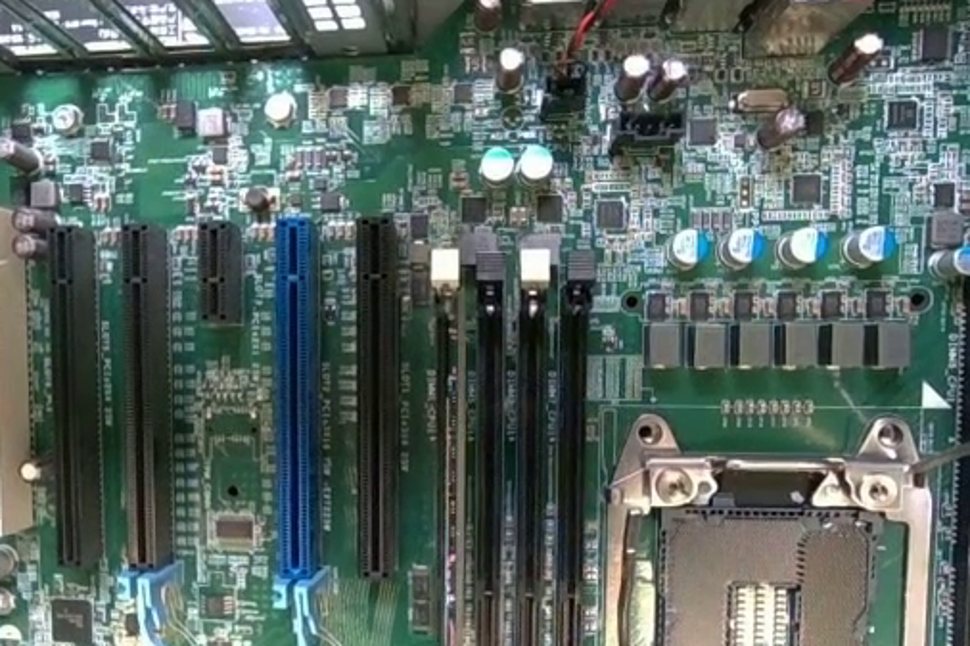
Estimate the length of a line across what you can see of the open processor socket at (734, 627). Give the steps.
True span ≈ 7.7 cm
Edges: (604, 624), (926, 632)
Span in pixels = √((926 - 604)² + (632 - 624)²) = 322 px
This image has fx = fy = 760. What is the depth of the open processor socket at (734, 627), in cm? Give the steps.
Distance from the camera = focal length × true span / span in pixels = 760 × 7.7 / 322 = 18.2 cm
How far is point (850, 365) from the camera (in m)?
0.176
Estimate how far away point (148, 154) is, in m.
0.200
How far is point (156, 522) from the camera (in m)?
0.197
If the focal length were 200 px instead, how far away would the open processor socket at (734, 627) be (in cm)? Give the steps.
Distance from the camera = focal length × true span / span in pixels = 200 × 7.7 / 322 = 4.8 cm
